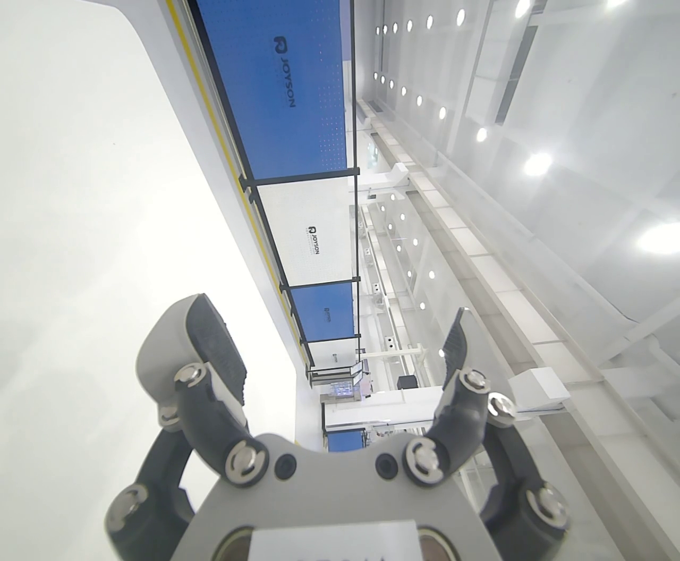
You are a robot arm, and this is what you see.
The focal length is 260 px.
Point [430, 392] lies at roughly 5.0 m from the camera.
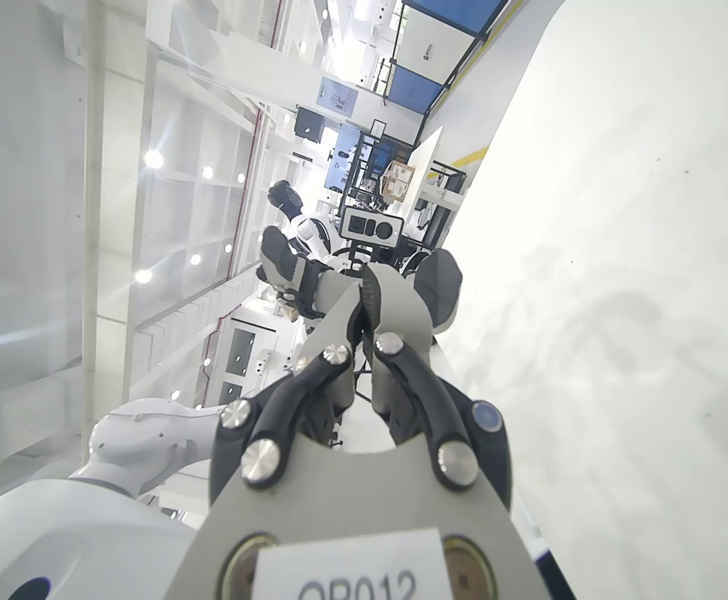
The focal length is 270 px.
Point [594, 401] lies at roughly 0.2 m from the camera.
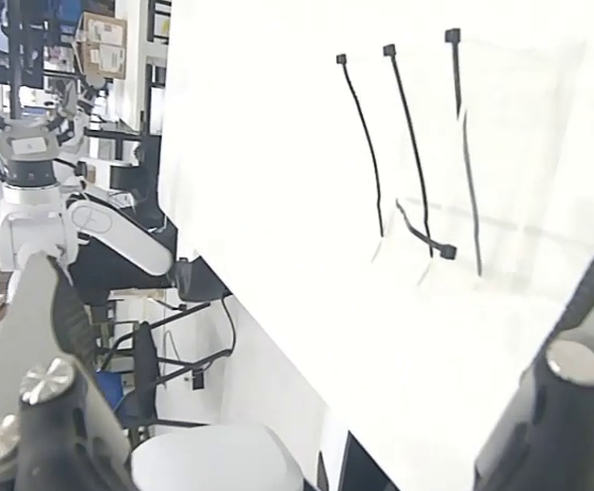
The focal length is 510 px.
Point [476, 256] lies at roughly 0.2 m from the camera.
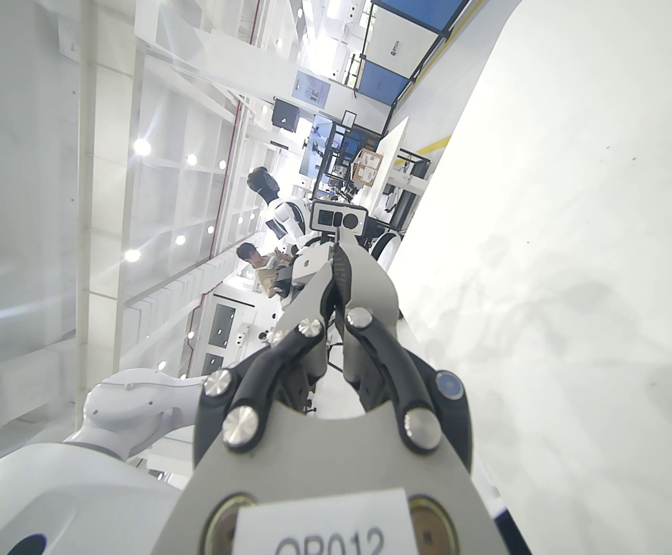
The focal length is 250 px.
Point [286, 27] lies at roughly 4.8 m from the camera.
